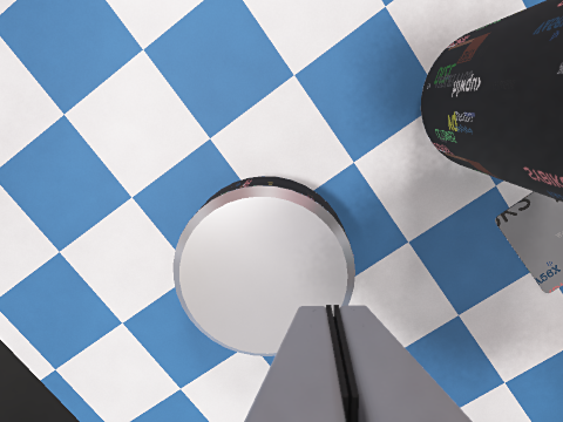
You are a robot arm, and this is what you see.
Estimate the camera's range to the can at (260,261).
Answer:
Somewhere near 192 mm.
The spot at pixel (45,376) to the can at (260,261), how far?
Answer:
Somewhere around 160 mm.
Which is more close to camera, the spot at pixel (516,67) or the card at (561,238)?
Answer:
It looks like the spot at pixel (516,67) is nearer.
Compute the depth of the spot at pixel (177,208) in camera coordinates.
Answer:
Roughly 224 mm.
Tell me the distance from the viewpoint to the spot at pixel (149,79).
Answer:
About 208 mm.
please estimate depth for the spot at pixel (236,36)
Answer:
The spot at pixel (236,36) sits about 203 mm away.
